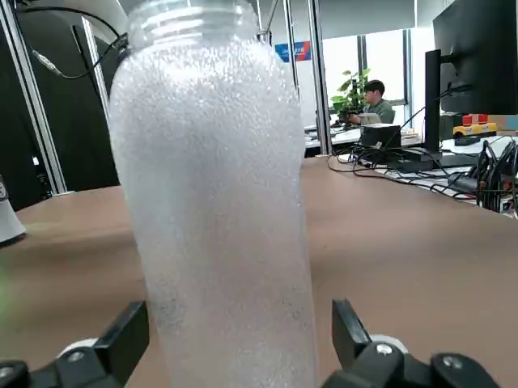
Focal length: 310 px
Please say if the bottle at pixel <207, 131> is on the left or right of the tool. left
